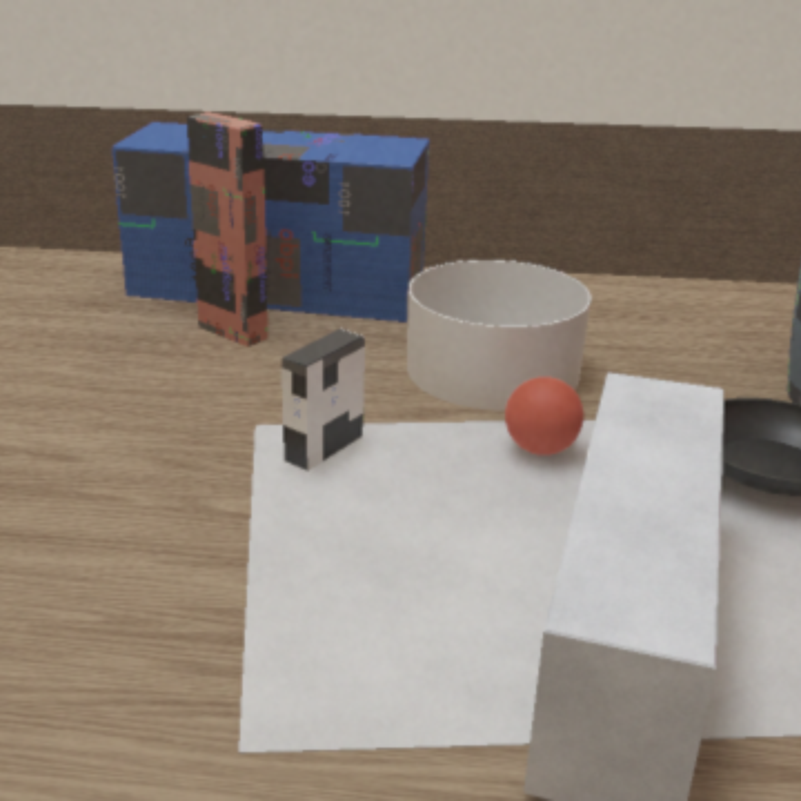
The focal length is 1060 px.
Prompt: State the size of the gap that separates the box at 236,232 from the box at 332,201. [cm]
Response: about 2.6 cm

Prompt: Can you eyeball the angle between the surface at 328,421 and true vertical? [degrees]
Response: about 0°

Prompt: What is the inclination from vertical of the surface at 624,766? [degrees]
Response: about 0°

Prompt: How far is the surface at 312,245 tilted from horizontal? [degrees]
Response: about 90°

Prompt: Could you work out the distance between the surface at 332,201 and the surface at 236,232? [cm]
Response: about 8.0 cm

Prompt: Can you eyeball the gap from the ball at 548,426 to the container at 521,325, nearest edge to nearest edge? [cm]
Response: about 2.7 cm

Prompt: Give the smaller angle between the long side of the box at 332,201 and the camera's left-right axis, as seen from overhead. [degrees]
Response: about 10°

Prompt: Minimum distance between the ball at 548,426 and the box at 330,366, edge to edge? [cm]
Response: about 7.8 cm

